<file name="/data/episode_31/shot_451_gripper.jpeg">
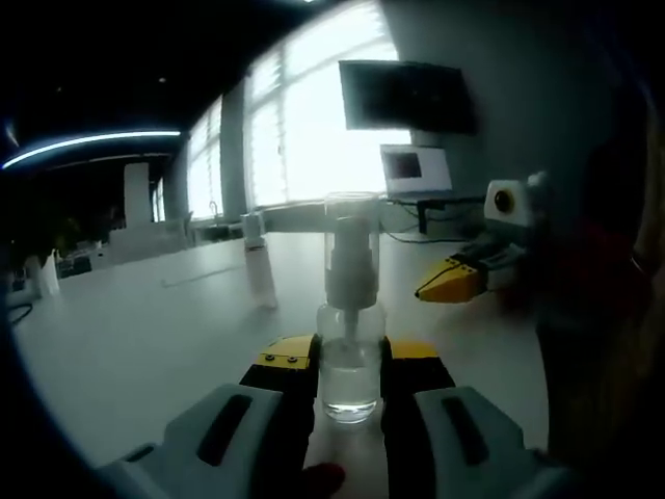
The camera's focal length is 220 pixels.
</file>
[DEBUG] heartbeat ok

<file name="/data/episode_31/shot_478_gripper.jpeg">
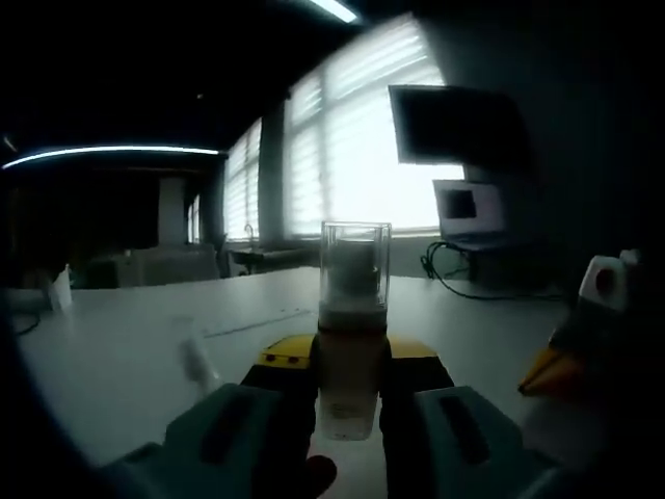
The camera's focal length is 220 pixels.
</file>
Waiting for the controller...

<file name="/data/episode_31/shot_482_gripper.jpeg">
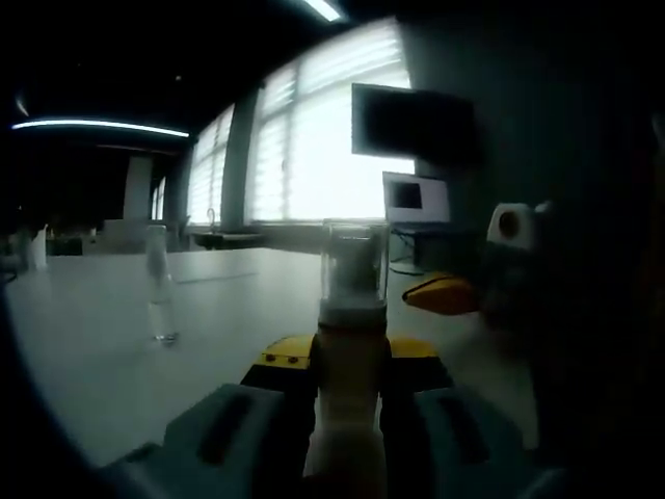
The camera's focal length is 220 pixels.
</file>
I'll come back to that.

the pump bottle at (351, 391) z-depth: 8.8 centimetres.
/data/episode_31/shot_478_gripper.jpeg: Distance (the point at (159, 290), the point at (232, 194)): 335.6 centimetres.
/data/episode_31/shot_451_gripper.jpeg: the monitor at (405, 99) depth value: 79.4 centimetres.
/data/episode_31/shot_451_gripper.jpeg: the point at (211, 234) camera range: 218.3 centimetres.
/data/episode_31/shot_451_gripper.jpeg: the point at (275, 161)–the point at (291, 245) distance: 144.8 centimetres.
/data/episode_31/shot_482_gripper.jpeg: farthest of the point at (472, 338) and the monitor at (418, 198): The monitor at (418, 198).
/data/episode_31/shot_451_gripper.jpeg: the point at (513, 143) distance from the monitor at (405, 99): 56.5 centimetres.
